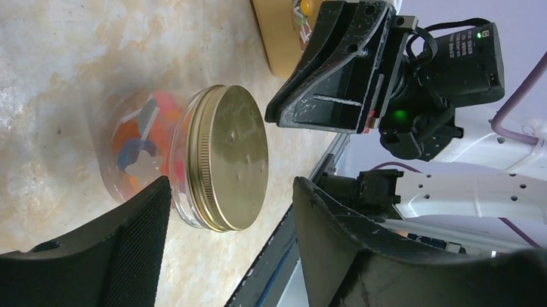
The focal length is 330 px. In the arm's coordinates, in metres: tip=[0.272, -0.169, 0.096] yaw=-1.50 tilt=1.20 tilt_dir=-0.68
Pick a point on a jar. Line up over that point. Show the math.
Jar: at (187, 136)
Spot straight below the gripper: (202, 180)
Gap right in the image ≈ -0.001 m
Gap up in the image ≈ 0.021 m
Image right, in the arm's axes = (cos(yaw), sin(yaw)) = (cos(-1.50), sin(-1.50)) = (0.071, -0.997)
Image up, in the arm's axes = (-sin(yaw), cos(yaw)) = (0.997, 0.071)
Move = gap right * image right + gap up * image up = -0.001 * (0.071, -0.997) + 0.021 * (0.997, 0.071) = (0.021, 0.002) m
New position = tip + move = (0.272, -0.169) + (0.021, 0.002) = (0.293, -0.167) m
Length of the move = sqrt(0.021^2 + 0.002^2) = 0.021 m
Lined up already (within 0.02 m)? 0.021 >= 0.02, so no
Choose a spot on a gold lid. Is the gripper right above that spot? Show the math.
Gold lid: at (227, 151)
Spot straight below the gripper: (202, 180)
Gap right in the image ≈ 0.018 m
Gap up in the image ≈ 0.013 m
Image right, in the arm's axes = (cos(yaw), sin(yaw)) = (cos(-1.50), sin(-1.50)) = (0.071, -0.997)
Image up, in the arm's axes = (-sin(yaw), cos(yaw)) = (0.997, 0.071)
Move = gap right * image right + gap up * image up = 0.018 * (0.071, -0.997) + 0.013 * (0.997, 0.071) = (0.014, -0.017) m
New position = tip + move = (0.272, -0.169) + (0.014, -0.017) = (0.286, -0.186) m
Length of the move = sqrt(0.014^2 + (-0.017)^2) = 0.022 m
Lined up (within 0.02 m)? 0.022 >= 0.02, so no
